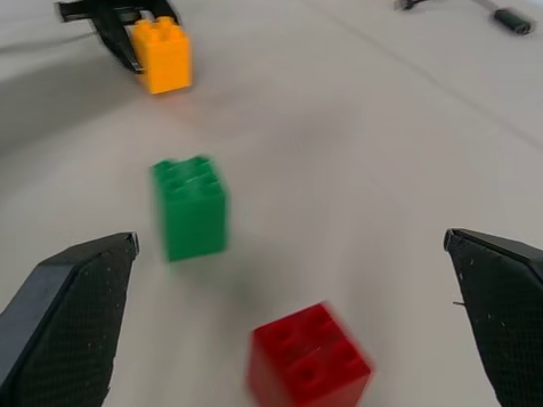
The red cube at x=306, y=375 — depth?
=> about 139 millimetres
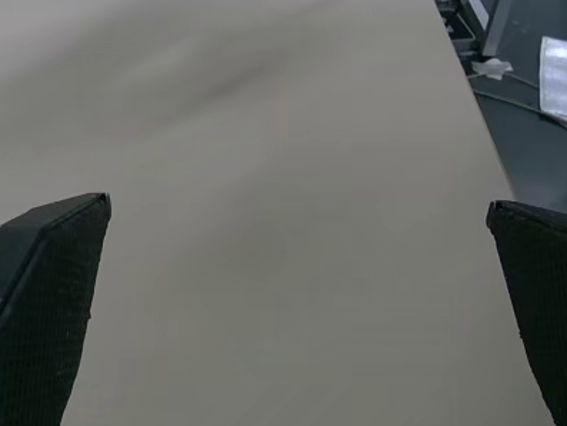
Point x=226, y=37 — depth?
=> about 322 millimetres
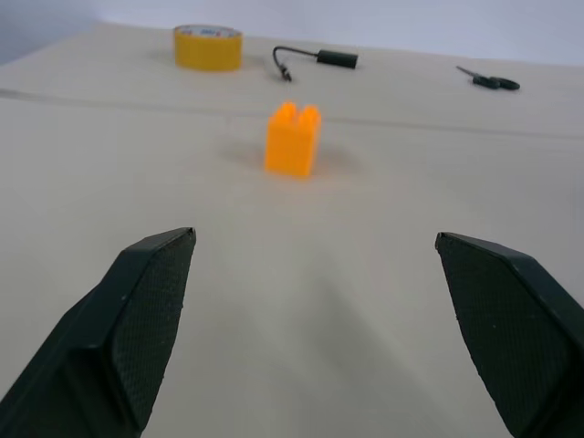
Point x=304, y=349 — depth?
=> about 127 millimetres
